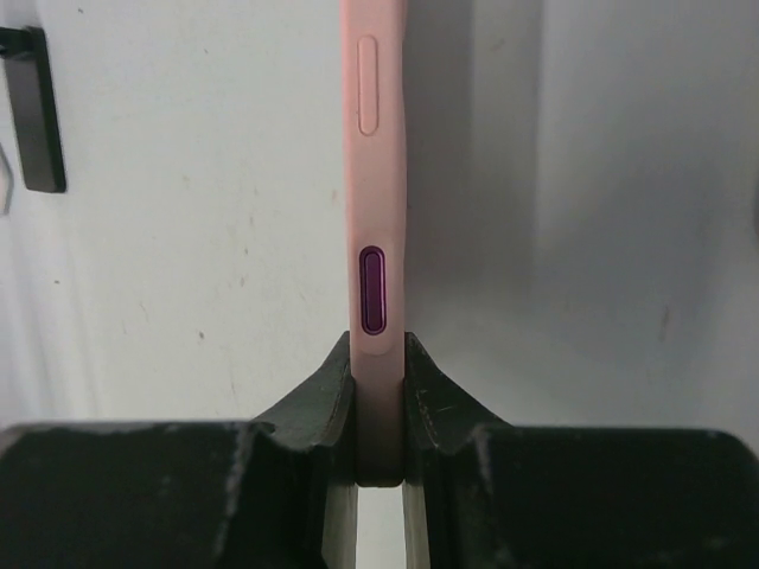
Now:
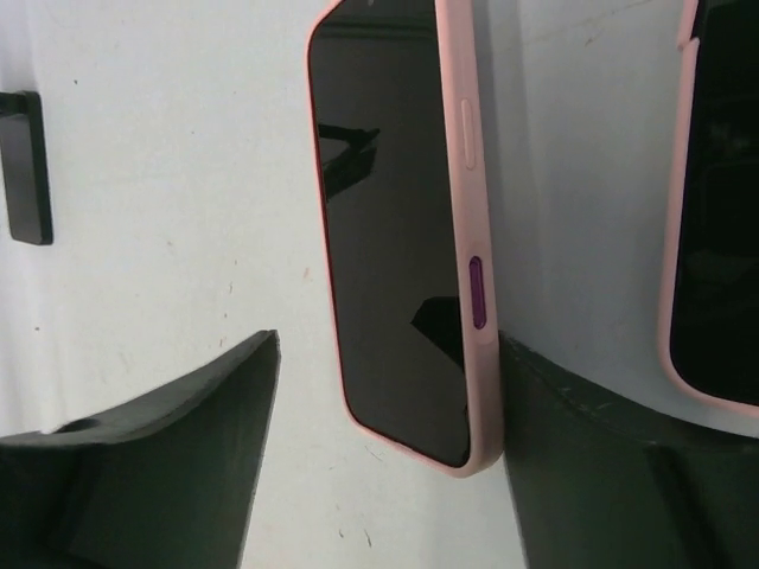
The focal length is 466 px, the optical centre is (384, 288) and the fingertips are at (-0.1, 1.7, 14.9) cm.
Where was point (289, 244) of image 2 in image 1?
[314, 166]
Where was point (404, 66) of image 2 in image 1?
out of view
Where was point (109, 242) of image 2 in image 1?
[124, 183]
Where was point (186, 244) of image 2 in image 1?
[203, 178]
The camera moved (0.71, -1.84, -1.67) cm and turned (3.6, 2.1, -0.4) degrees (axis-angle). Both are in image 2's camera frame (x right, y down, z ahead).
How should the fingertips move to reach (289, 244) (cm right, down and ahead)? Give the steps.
Same point in image 1: (314, 166)
Lens distortion: small
With the camera's turn undone = (314, 166) rotated by (-3.6, -2.1, 0.4) degrees = (298, 196)
Parallax in y = 196 - 244 = -48 px
Pixels from centre = 196 - 288 = -92 px
Depth = (focal length * move down - pixels from centre * move ahead) / parallax = (466 * (-1.84) - (-92) * (-1.67)) / (-48) = (-857.44 - 153.64) / (-48) = -1011.08 / (-48) = 21.1 cm
Right of the camera = (x - centre x) * depth / focal length = (289 - 384) * 21.1 / 466 = -4.3 cm
Down from the camera = (y - centre y) * depth / focal length = (244 - 288) * 21.1 / 466 = -2.0 cm
Offset = (right, down, depth) - fingertips = (-4.3, -2.0, 21.1) - (-0.1, 1.7, 14.9) = (-4.2, -3.7, 6.2) cm
Is that point where the fingertips would close? no
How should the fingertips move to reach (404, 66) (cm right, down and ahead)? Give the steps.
Same point in image 1: out of view, so can't triangulate
Depth ≈ 13.3 cm
Right of the camera = (x - centre x) * depth / focal length = (404 - 384) * 13.3 / 466 = 0.6 cm
Down from the camera = (y - centre y) * depth / focal length = (66 - 288) * 13.3 / 466 = -6.3 cm
Offset = (right, down, depth) - fingertips = (0.6, -6.3, 13.3) - (-0.1, 1.7, 14.9) = (0.7, -8.0, -1.6) cm
Is that point where the fingertips would close? no
